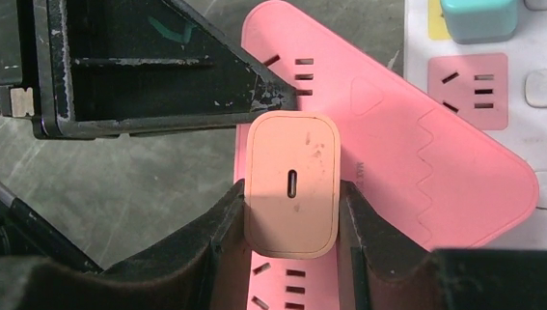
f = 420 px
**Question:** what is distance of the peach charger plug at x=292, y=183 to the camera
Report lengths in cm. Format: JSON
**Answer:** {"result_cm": 12.6}

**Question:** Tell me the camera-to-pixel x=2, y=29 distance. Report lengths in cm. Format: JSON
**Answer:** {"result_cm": 14.4}

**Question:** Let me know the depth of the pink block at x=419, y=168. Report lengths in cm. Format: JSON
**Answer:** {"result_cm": 14.6}

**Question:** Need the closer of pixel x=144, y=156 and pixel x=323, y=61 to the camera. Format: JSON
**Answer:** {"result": "pixel x=323, y=61"}

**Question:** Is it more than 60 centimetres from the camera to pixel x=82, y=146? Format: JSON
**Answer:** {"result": false}

